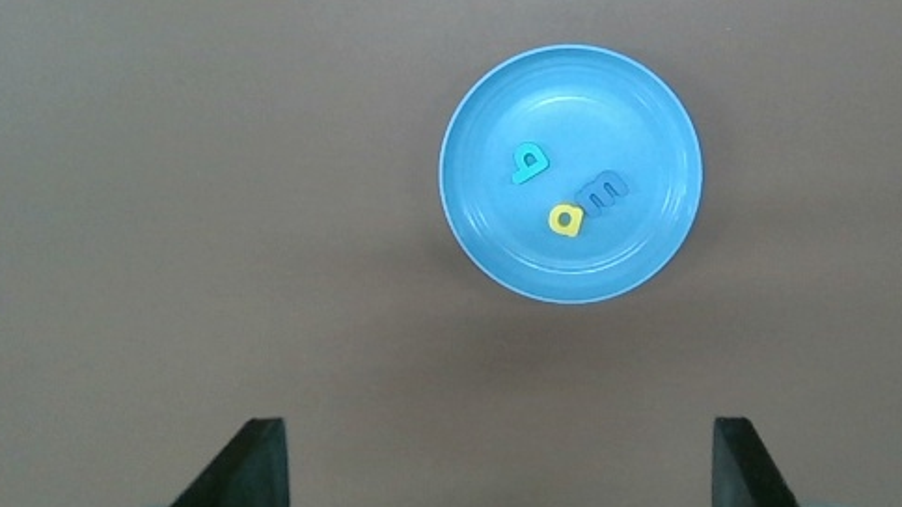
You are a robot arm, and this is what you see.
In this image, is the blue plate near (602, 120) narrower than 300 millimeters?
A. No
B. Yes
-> B
